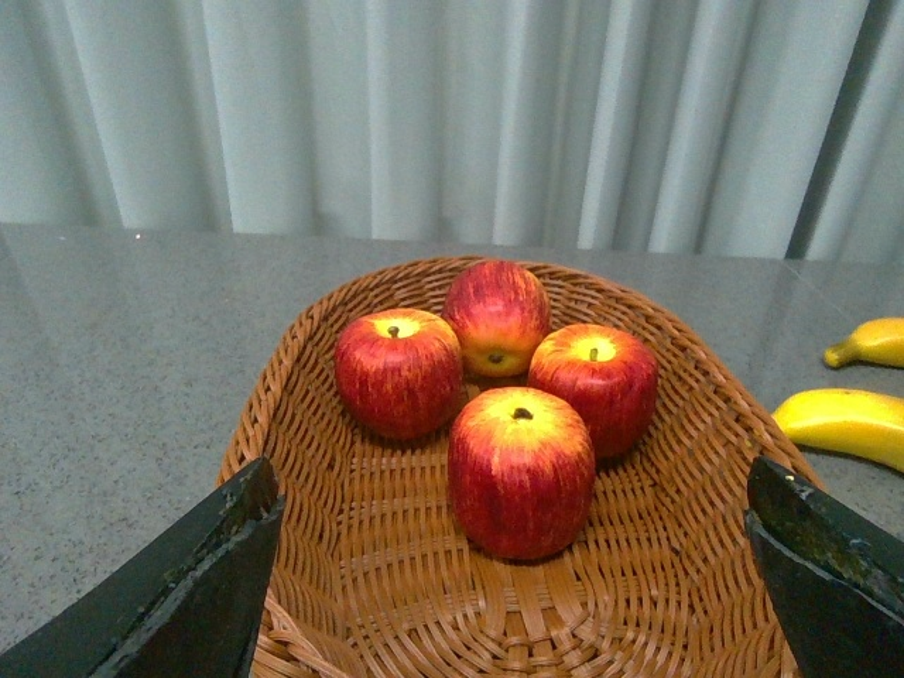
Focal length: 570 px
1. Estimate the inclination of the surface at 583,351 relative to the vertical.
Roughly 80 deg.
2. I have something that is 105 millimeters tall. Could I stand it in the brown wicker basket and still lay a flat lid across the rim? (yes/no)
No.
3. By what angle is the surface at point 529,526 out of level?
Roughly 90 deg.
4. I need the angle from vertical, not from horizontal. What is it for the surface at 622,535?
Roughly 89 deg.
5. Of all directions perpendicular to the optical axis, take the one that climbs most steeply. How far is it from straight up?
Roughly 29 deg.
